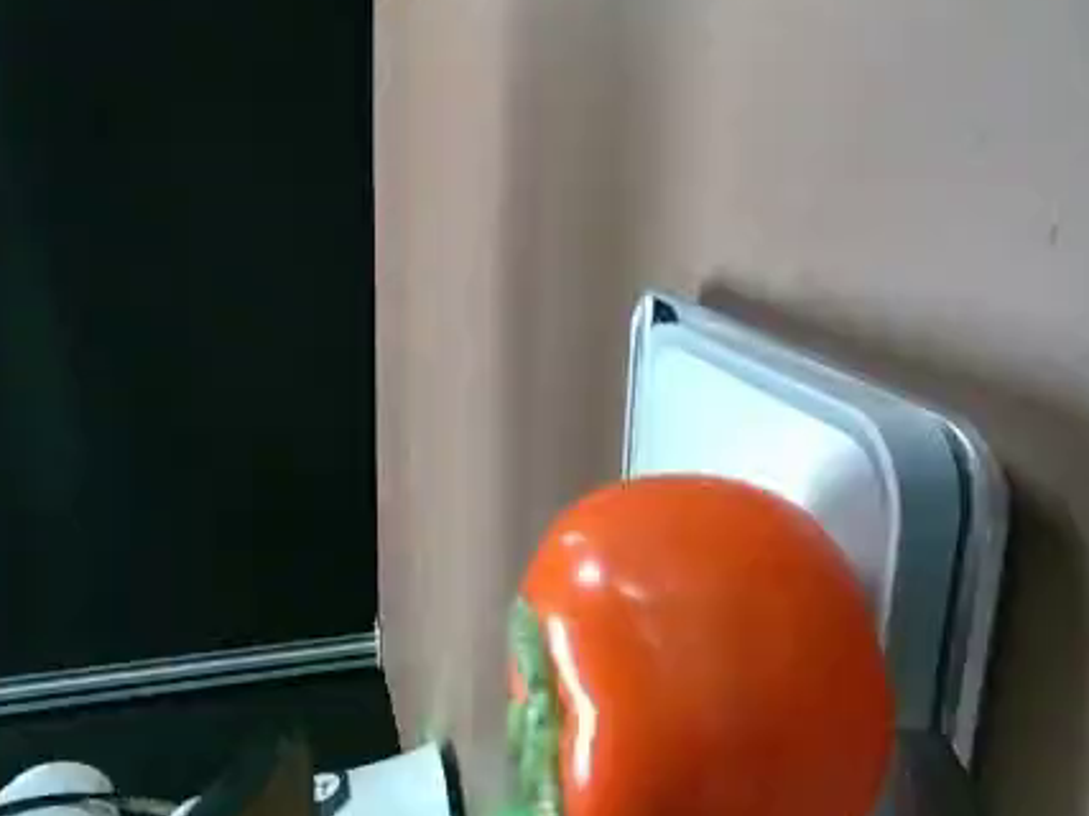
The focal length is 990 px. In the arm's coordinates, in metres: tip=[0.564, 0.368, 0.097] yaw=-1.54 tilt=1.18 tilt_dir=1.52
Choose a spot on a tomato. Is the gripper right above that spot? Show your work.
Tomato: at (702, 687)
Going straight down, the gripper lands at: (704, 722)
Offset right in the picture: about 0.000 m
Offset up in the picture: about 0.006 m
Picture right, in the arm's axes = (cos(yaw), sin(yaw)) = (cos(-1.54), sin(-1.54)) = (0.031, -1.000)
Picture up, in the arm's axes = (-sin(yaw), cos(yaw)) = (1.000, 0.031)
Move = offset right * picture right + offset up * picture up = 0.000 * (0.031, -1.000) + 0.006 * (1.000, 0.031) = (0.006, 0.000) m
New position = tip + move = (0.564, 0.368) + (0.006, 0.000) = (0.570, 0.368) m
Distance to move = sqrt(0.006^2 + 0.000^2) = 0.006 m
Lined up (within 0.02 m)? 0.006 < 0.02, so yes
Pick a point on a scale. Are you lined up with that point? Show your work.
Scale: at (825, 452)
Going straight down, the gripper lands at: (704, 722)
Offset right in the picture: about -0.042 m (as if seen from straight overhead; perspective puts the point's pixel right of the landing spot)
Offset up in the picture: about 0.038 m
Picture right, in the arm's axes = (cos(yaw), sin(yaw)) = (cos(-1.54), sin(-1.54)) = (0.031, -1.000)
Picture up, in the arm's axes = (-sin(yaw), cos(yaw)) = (1.000, 0.031)
Move = offset right * picture right + offset up * picture up = -0.042 * (0.031, -1.000) + 0.038 * (1.000, 0.031) = (0.037, 0.043) m
New position = tip + move = (0.564, 0.368) + (0.037, 0.043) = (0.601, 0.411) m
Distance to move = sqrt(0.037^2 + 0.043^2) = 0.057 m
Lined up (within 0.02 m)? 0.057 >= 0.02, so no
